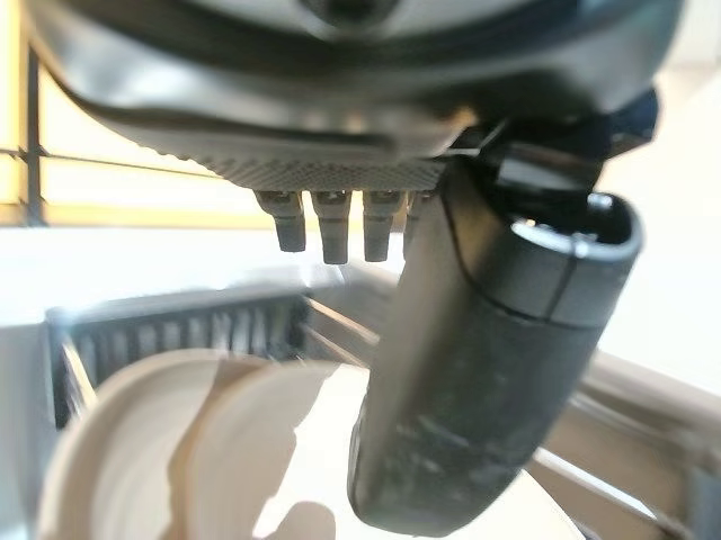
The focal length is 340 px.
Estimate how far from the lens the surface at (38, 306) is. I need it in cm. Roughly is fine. 23 centimetres
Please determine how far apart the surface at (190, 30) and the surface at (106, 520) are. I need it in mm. 169 millimetres
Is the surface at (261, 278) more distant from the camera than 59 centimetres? Nope
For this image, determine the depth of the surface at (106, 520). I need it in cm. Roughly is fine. 13 centimetres
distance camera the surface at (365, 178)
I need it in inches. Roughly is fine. 3 inches
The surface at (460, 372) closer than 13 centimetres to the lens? Yep
